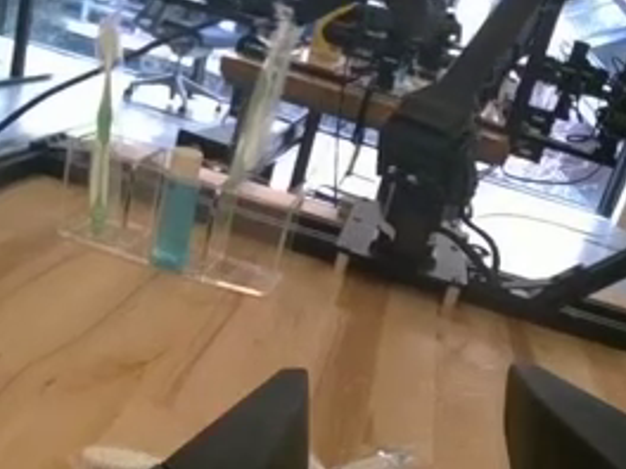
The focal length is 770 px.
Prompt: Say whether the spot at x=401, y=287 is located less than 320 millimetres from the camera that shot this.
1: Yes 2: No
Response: 2

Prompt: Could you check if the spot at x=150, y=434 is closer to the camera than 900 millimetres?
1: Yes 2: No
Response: 1

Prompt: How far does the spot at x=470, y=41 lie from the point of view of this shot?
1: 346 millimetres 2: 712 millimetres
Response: 2

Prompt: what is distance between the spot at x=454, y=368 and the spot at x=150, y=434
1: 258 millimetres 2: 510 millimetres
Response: 1

